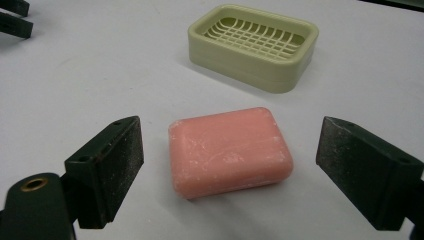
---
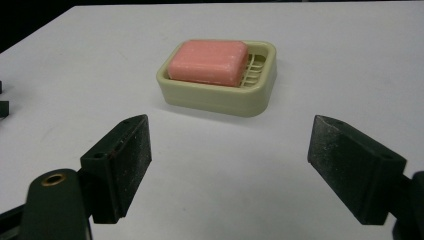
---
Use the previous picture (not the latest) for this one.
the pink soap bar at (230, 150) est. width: 5.3 cm.
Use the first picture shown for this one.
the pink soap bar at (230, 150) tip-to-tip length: 7.5 cm.
